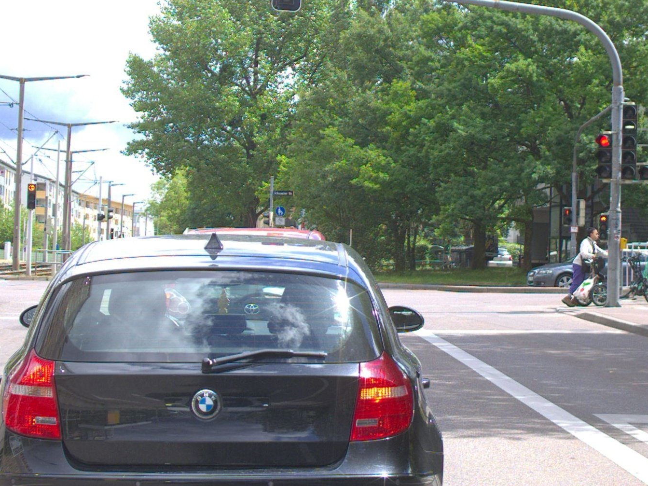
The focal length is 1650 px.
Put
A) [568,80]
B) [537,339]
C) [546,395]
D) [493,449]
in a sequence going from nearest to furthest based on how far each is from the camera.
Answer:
[493,449] < [546,395] < [537,339] < [568,80]

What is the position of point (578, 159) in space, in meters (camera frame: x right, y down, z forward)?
(8.72, -2.83, 56.70)

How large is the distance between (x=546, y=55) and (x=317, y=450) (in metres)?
53.9

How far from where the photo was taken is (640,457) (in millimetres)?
10916

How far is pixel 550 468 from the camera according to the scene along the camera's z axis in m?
10.4

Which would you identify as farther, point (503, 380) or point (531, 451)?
point (503, 380)

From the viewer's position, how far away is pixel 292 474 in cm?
550

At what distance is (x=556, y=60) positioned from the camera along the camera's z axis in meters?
57.9

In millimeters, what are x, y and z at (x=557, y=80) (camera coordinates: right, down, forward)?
(8072, -5565, 57284)

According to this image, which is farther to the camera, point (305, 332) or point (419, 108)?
point (419, 108)

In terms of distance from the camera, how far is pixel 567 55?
59.7 m

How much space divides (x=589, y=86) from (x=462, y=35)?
263 inches

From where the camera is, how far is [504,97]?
5991 cm

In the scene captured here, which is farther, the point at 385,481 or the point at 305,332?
the point at 305,332

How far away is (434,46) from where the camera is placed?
68.9 metres

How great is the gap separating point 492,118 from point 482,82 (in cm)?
211

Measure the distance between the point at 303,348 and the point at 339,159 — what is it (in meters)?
65.3

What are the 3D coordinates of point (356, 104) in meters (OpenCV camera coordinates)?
(1.43, -5.99, 72.16)

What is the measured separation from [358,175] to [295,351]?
61.5 meters

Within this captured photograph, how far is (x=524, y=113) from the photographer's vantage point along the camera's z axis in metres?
60.1

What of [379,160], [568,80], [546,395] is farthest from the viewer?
[379,160]

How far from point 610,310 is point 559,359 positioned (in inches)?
424

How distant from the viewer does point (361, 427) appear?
5.31m
